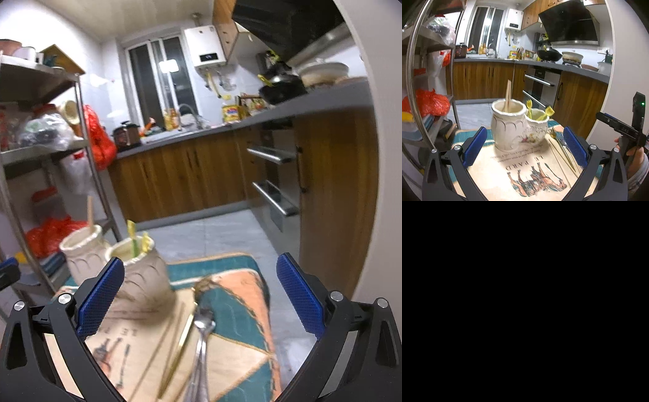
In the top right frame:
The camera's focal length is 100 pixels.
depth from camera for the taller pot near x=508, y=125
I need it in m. ~0.203 m
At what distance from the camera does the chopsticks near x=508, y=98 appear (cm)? ~25.5 cm
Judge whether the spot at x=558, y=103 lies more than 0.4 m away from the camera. yes
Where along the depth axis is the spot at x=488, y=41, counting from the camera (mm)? ~1756 mm
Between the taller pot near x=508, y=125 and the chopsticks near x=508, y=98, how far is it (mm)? ~81 mm
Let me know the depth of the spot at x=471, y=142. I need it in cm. ~7.3 cm
